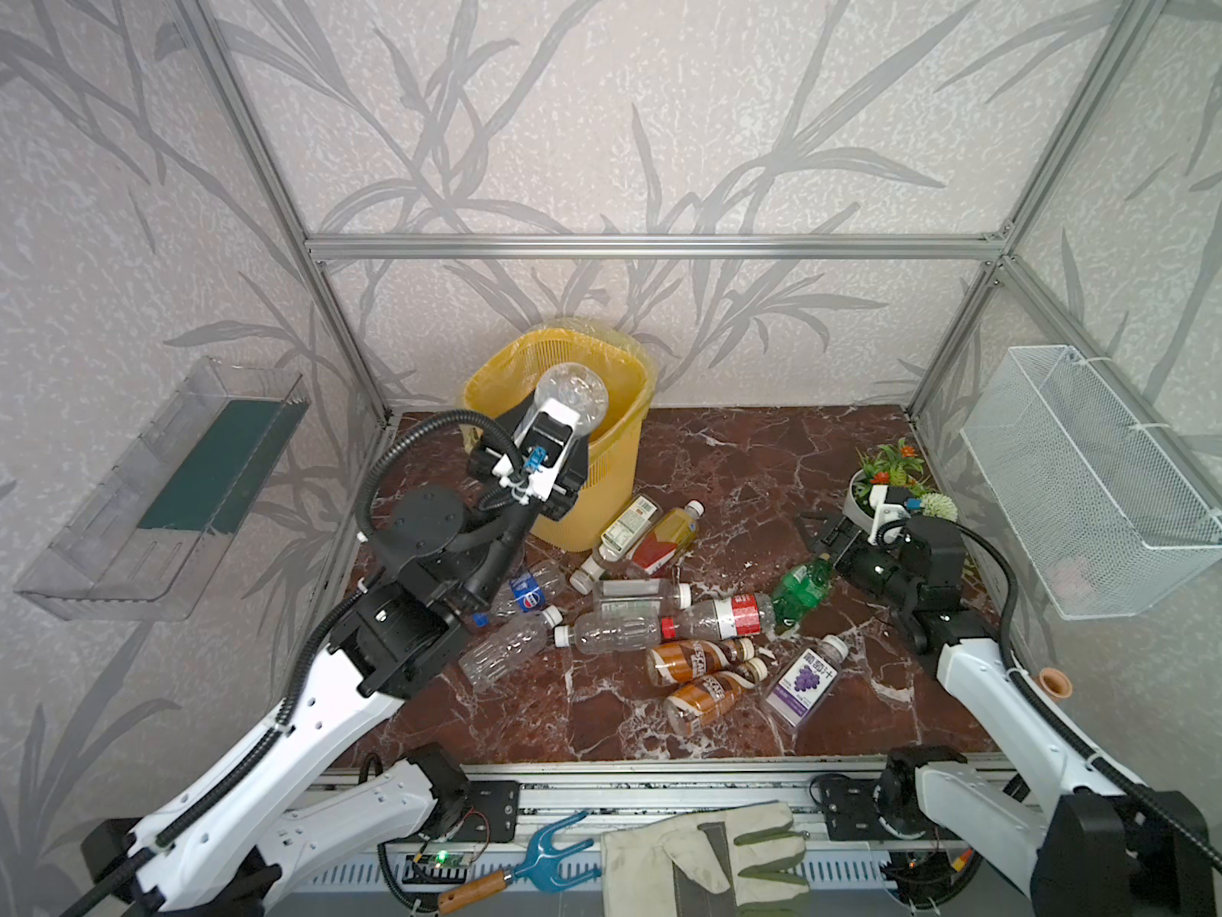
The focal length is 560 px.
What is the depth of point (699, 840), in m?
0.72
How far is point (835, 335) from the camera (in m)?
1.14
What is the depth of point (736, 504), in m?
1.08
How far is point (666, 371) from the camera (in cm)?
120.1
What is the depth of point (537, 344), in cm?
94.4
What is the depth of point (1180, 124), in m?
0.69
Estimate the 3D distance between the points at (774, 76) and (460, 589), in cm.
80.3
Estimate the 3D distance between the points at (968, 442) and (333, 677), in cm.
94.3
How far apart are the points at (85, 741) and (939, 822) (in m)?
0.92
